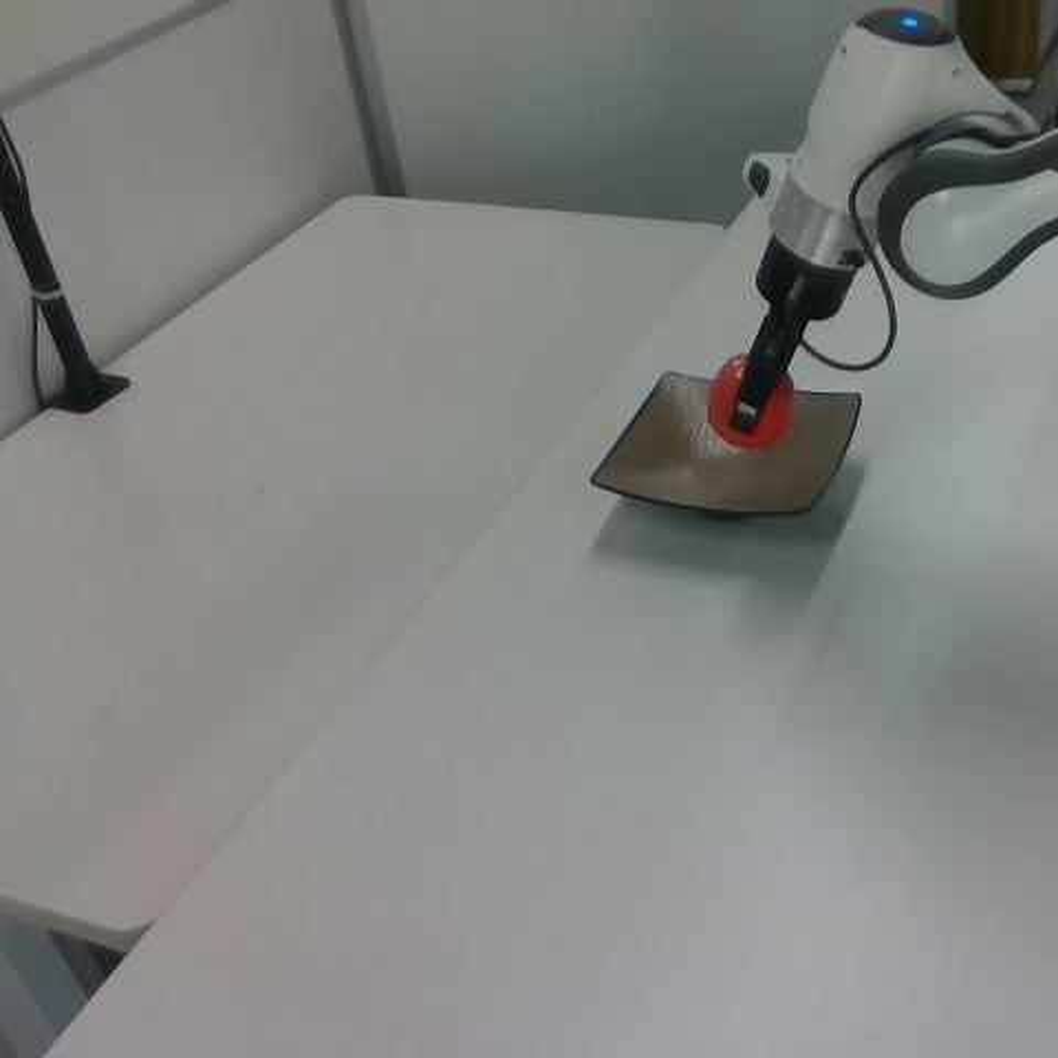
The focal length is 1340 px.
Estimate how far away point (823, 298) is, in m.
1.061
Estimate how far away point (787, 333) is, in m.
1.080
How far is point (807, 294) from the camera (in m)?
1.057
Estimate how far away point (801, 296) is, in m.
1.059
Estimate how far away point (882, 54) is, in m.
0.926
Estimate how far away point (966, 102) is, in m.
0.950
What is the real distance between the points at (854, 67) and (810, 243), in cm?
13.6
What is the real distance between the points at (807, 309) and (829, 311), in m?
0.021
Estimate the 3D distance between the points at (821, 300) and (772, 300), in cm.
3.9
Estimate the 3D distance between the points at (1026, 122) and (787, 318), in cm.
23.2
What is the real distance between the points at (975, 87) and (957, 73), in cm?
1.7
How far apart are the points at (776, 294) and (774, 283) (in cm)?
0.9
